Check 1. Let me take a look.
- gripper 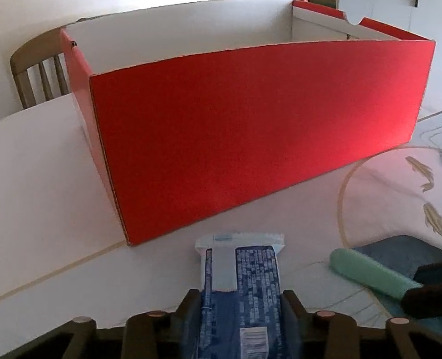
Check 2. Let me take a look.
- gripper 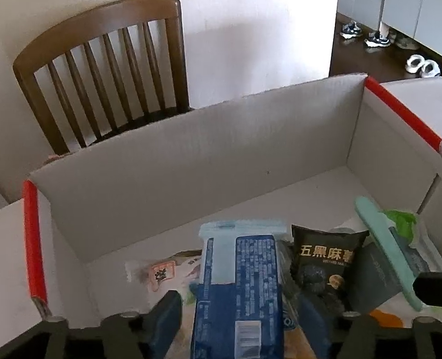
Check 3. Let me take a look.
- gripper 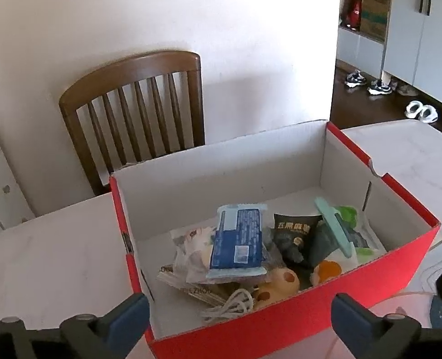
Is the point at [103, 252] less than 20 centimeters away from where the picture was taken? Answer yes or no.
no
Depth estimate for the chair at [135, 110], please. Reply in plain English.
The chair at [135, 110] sits about 106.3 centimeters away.
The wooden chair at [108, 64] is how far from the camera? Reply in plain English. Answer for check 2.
Roughly 86.1 centimeters.
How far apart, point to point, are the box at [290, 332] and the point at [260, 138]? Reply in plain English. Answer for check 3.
My estimate is 22.5 centimeters.
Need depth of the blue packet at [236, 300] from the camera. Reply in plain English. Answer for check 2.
It's 15.4 centimeters away.
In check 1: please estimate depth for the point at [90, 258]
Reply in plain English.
It's 19.5 centimeters away.
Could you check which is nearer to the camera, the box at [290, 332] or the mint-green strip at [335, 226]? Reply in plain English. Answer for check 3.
Pretty sure it's the box.
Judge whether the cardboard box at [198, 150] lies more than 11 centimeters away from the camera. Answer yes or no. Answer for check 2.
yes
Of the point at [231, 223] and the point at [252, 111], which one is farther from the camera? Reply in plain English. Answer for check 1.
The point at [231, 223] lies farther out.
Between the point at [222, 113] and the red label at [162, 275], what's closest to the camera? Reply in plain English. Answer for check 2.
Looks like the red label at [162, 275].
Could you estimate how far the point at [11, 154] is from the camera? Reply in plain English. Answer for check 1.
The camera is 30.8 centimeters from the point at [11, 154].
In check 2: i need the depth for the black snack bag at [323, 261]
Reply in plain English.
Close to 20.1 centimeters.
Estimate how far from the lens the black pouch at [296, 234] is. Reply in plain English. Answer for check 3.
I'd say 33.9 centimeters.
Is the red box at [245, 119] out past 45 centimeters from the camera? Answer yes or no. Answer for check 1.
no
